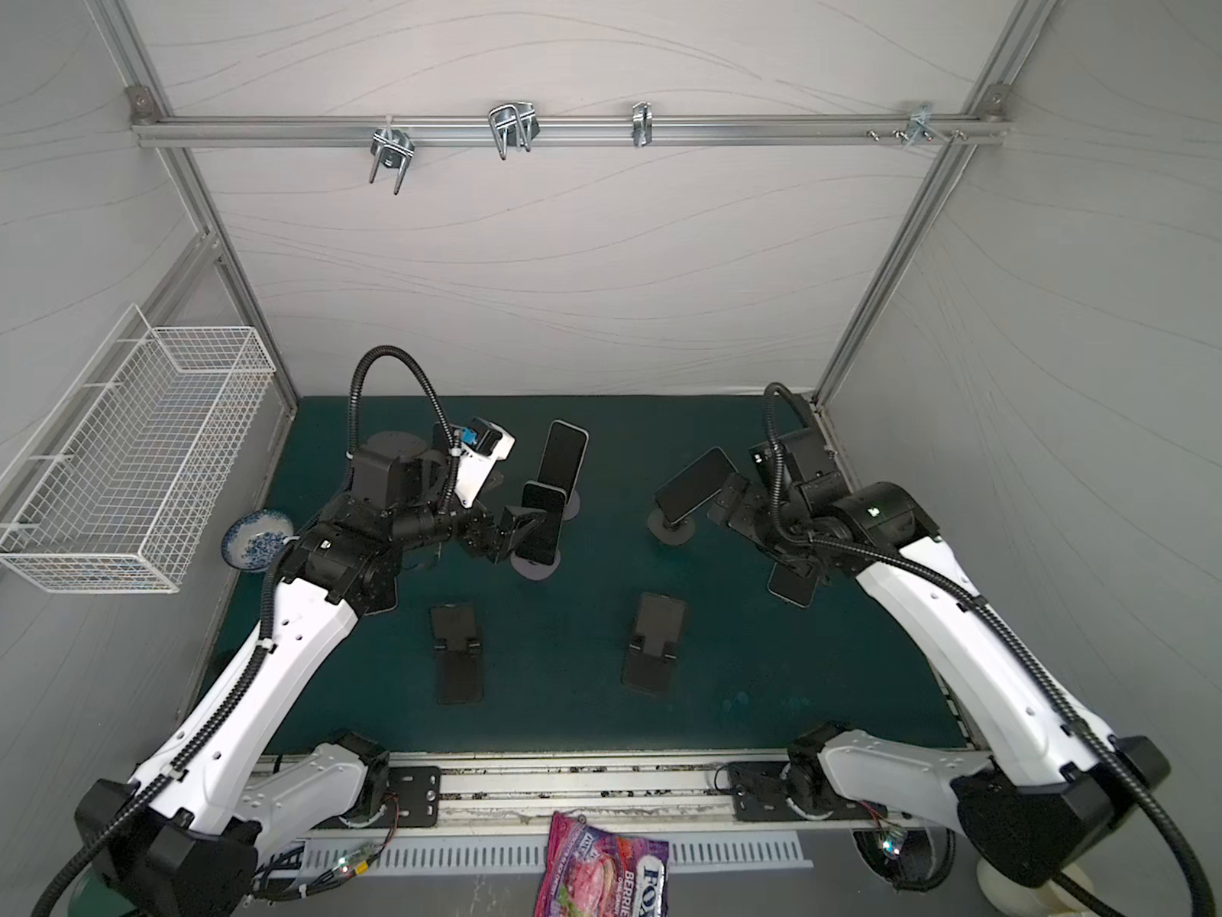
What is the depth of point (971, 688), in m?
0.435
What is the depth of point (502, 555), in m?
0.646
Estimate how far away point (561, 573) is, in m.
0.978
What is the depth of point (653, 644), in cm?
82.3
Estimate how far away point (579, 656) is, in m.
0.881
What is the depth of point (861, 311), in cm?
109.3
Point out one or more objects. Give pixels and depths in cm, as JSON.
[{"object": "back right round stand", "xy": [677, 533], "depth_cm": 103.1}, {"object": "back centre phone", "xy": [566, 446], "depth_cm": 97.2}]
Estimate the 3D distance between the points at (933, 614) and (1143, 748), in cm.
14.4
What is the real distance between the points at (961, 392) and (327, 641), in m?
0.972
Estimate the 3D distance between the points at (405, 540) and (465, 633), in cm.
31.6
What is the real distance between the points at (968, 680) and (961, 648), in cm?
2.7
